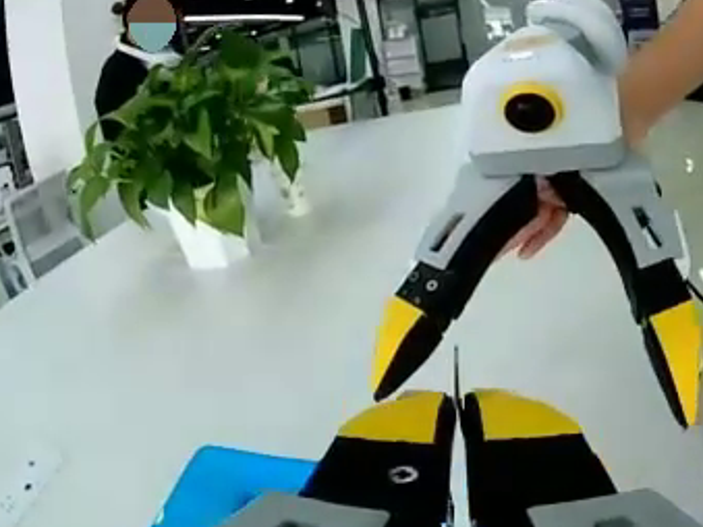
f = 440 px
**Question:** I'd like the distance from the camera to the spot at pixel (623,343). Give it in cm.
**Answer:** 29.5 centimetres

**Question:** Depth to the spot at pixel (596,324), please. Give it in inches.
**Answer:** 12.8 inches

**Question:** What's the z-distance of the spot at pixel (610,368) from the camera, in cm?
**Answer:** 27.8 centimetres

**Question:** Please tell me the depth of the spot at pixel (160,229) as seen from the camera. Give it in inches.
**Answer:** 37.3 inches

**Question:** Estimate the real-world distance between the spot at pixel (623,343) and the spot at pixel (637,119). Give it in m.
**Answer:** 0.179 metres

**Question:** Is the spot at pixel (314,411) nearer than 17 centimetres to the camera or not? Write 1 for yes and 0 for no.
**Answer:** 0

